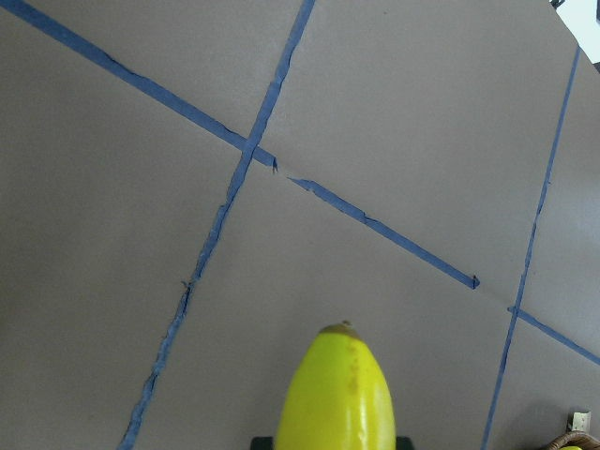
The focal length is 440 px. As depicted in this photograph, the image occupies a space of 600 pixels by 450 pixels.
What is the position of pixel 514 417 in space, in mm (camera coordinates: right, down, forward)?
(260, 232, 529)

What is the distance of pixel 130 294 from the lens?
0.28 meters

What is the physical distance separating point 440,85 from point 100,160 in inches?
13.32

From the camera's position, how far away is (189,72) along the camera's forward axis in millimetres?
303

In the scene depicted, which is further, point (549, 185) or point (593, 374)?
point (593, 374)

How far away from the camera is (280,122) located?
13.53 inches

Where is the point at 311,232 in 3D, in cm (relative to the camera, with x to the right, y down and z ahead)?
(0.9, 0.5, 36.1)

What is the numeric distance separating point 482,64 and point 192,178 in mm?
368

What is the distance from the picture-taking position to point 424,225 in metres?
0.44

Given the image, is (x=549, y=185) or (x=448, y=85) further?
(x=549, y=185)

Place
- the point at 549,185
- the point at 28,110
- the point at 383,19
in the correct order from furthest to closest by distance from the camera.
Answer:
the point at 549,185, the point at 383,19, the point at 28,110

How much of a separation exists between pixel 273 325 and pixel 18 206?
0.19m

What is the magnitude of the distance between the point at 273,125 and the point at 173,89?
79mm

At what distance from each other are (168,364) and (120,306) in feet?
0.17

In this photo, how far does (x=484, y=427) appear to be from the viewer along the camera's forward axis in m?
0.50

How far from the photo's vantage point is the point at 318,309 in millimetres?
366

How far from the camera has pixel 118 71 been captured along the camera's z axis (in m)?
0.28

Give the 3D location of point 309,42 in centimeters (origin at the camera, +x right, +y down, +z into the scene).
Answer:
(0.8, -15.2, 35.8)

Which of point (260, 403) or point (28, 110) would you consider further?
point (260, 403)

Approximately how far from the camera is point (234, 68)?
32.1 centimetres

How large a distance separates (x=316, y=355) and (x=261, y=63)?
25.3cm

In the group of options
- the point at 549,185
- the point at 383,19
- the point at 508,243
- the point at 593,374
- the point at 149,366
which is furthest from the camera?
the point at 593,374

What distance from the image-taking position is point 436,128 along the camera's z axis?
1.467 ft
